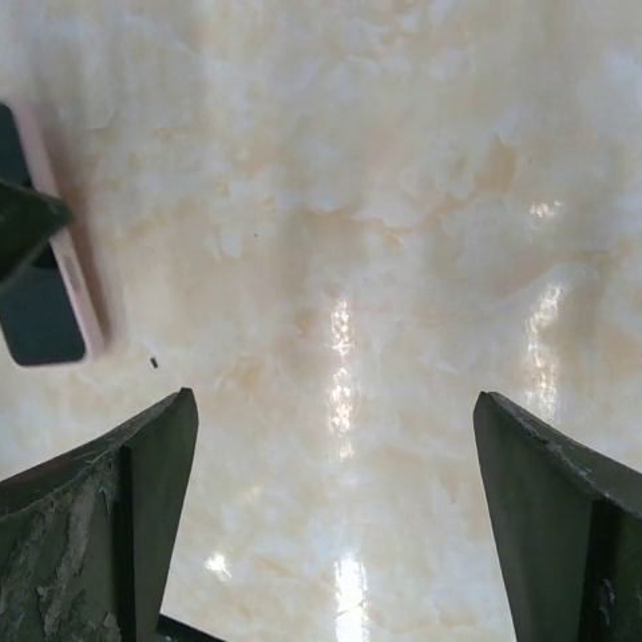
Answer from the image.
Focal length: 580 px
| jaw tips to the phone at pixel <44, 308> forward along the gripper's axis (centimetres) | 14 |
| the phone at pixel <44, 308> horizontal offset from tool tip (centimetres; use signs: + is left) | 17 |
